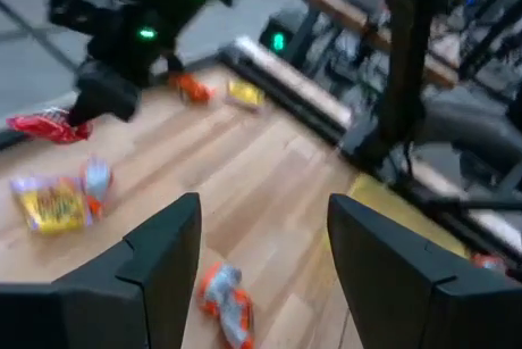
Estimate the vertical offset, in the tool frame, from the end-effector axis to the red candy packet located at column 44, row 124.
down: 0.054 m
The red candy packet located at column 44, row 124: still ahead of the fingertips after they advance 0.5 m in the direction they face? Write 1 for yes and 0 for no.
0
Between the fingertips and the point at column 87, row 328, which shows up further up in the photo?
the fingertips
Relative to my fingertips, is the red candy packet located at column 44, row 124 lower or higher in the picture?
higher
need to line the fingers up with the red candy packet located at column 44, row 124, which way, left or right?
left
